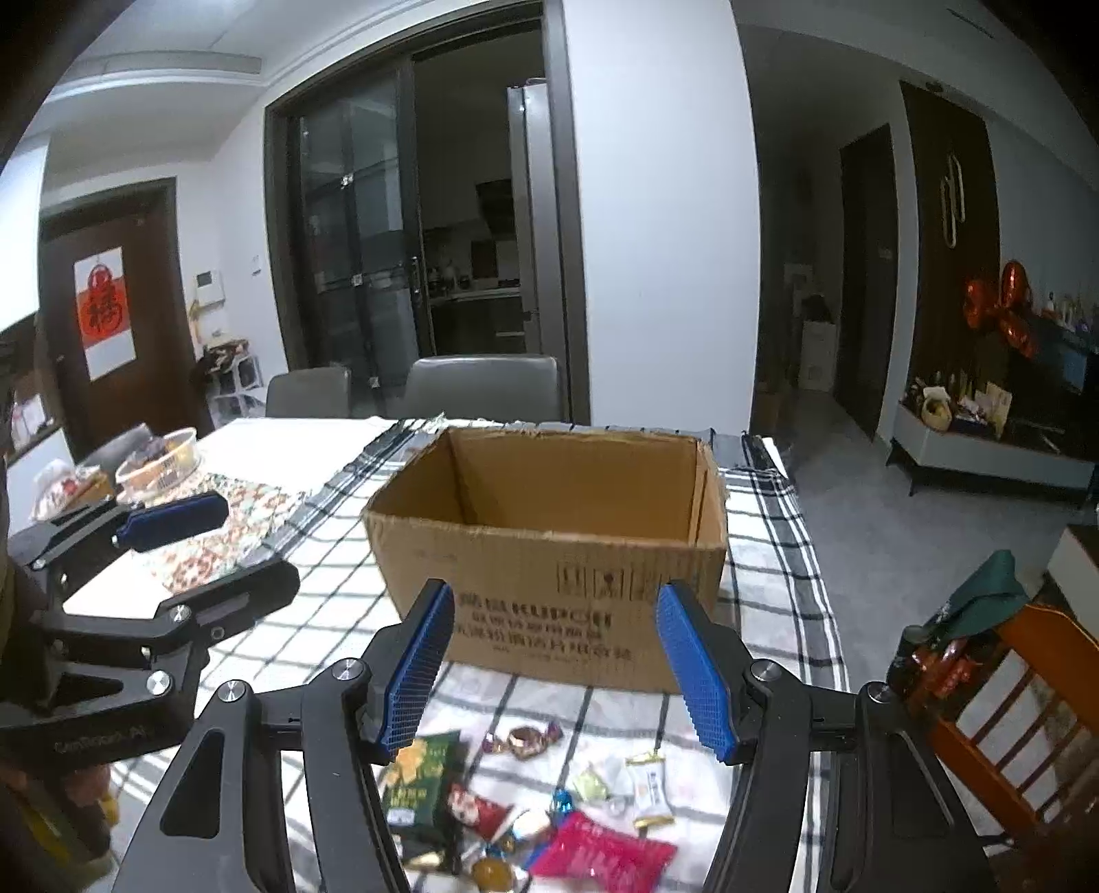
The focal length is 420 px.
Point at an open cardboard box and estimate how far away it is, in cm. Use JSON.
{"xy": [550, 578], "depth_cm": 24.3}
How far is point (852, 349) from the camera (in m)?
2.50
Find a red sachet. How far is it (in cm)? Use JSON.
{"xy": [478, 811], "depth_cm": 19.6}
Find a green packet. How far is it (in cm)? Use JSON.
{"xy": [420, 777], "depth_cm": 21.2}
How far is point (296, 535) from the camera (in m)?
0.50
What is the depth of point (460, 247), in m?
3.47
